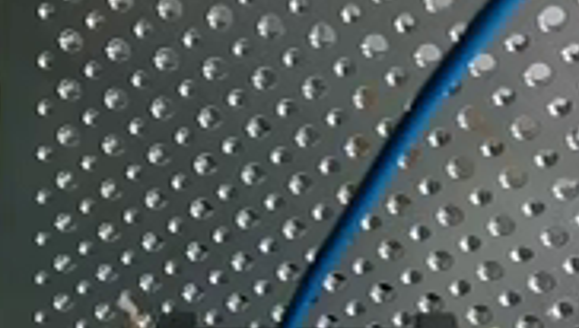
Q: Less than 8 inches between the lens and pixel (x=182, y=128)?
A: No
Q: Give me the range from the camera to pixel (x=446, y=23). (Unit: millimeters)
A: 350 millimeters from the camera.
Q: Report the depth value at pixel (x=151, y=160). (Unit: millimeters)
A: Somewhere near 395 millimeters.
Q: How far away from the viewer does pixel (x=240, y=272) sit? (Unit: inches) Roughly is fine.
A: Its depth is about 16 inches.
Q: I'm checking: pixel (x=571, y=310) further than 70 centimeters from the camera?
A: No
